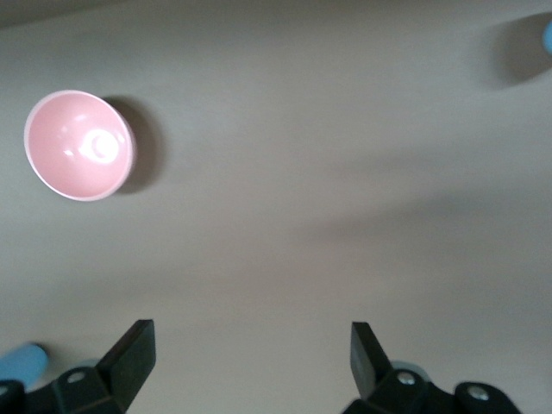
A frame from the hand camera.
> What is the depth value of the spot at column 486, row 339? Roughly is fine. Tell me briefly.
516 millimetres.
> Camera-to-spot at column 467, row 232 range? Roughly is fine. Tell me briefly.
Somewhere near 479 millimetres.
> Where along the depth axis is the spot at column 521, row 59, counting from the camera? Roughly is fine. Tell me briefly.
426 millimetres.
> Give me the depth of the spot at column 470, row 115. Roughly is fine. Tell me briefly.
443 millimetres.
> What distance is the spot at column 493, row 368 from the camera at? Roughly is fine. Answer in a sentence.
The depth is 527 millimetres.
> Estimate the camera's range to the spot at column 154, row 35. Roughly is fine. Answer in a sentence.
I'd estimate 431 millimetres.
